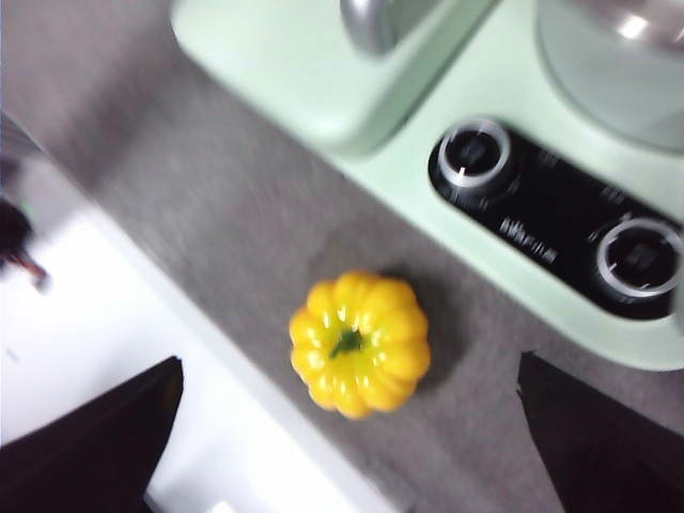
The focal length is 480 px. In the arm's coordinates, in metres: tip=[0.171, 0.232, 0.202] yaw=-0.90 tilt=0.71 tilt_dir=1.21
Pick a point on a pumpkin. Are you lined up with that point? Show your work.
Pumpkin: pixel (359, 342)
Where the gripper would land if lowered vertically: (472, 369)
Error right in the image ~ -0.053 m
Error up in the image ~ 0.014 m
Image right, in the arm's axes = (cos(yaw), sin(yaw)) = (cos(-0.90), sin(-0.90)) = (0.622, -0.783)
Image up, in the arm's axes = (-sin(yaw), cos(yaw)) = (0.783, 0.622)
Move = error right * image right + error up * image up = -0.053 * (0.622, -0.783) + 0.014 * (0.783, 0.622) = (-0.022, 0.050) m
Goal = tip + move = (0.171, 0.232) + (-0.022, 0.050) = (0.149, 0.282) m
Distance to move = sqrt((-0.022)**2 + 0.050**2) = 0.055 m
Lined up (within 0.02 m)? 0.055 >= 0.02, so no
